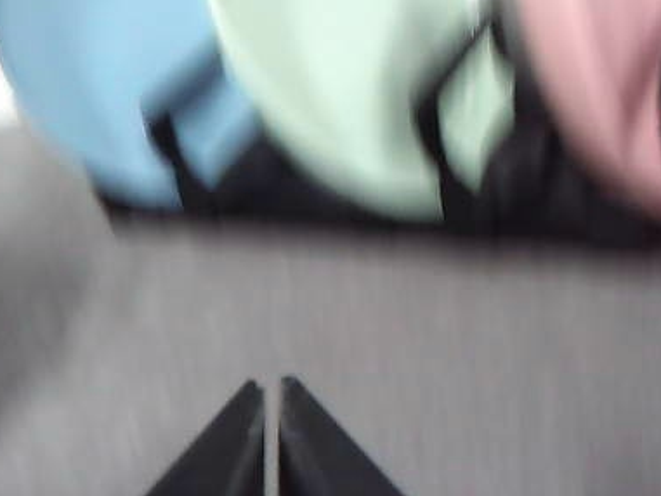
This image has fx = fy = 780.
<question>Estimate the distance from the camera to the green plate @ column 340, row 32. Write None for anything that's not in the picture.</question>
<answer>39.4cm</answer>
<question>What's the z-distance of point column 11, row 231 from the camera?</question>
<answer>51.0cm</answer>
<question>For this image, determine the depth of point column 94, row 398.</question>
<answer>35.0cm</answer>
